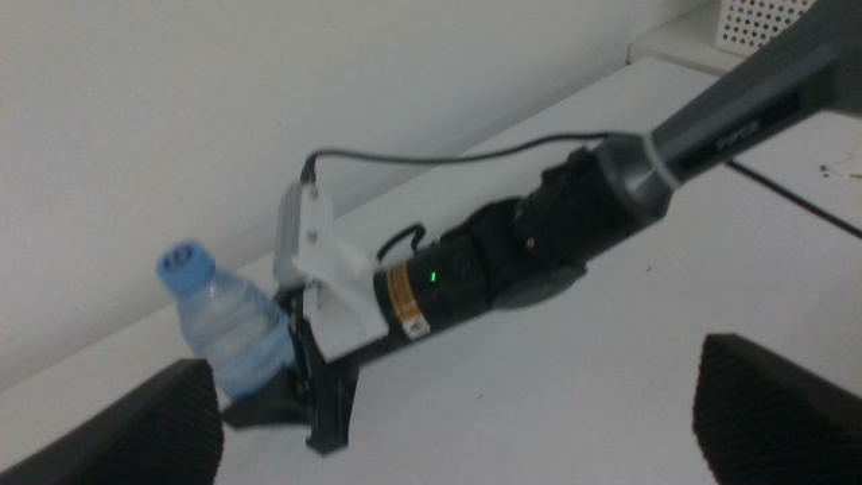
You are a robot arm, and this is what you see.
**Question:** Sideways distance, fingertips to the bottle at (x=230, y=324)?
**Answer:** 13 cm left

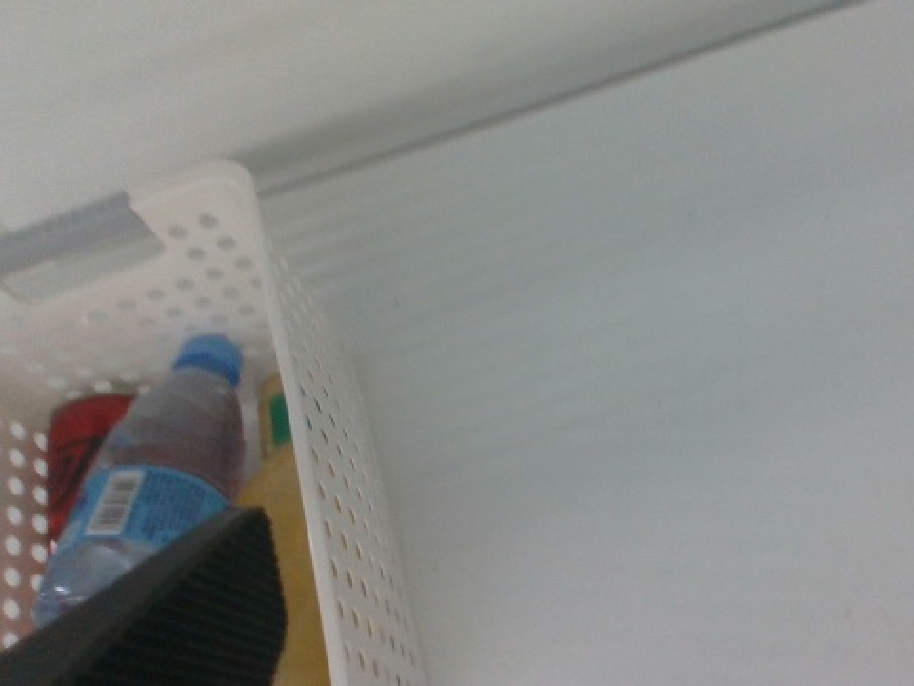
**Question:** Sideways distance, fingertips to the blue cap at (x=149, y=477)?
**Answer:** 19 cm left

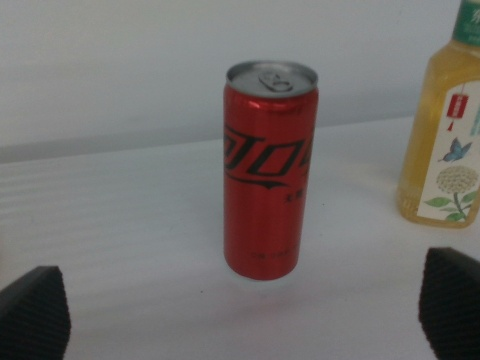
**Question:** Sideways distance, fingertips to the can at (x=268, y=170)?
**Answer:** 2 cm right

